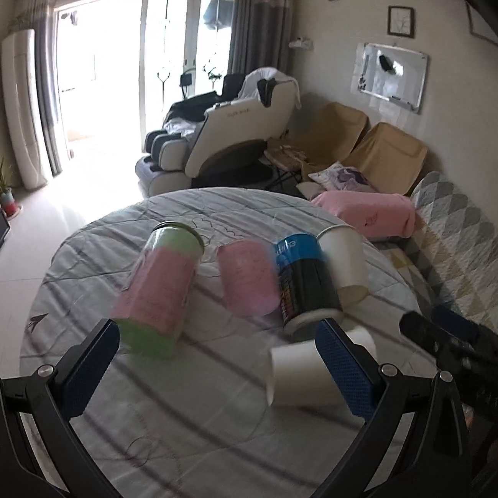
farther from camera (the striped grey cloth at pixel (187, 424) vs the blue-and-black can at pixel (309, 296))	the blue-and-black can
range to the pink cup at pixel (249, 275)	23 cm
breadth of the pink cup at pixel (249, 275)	6 cm
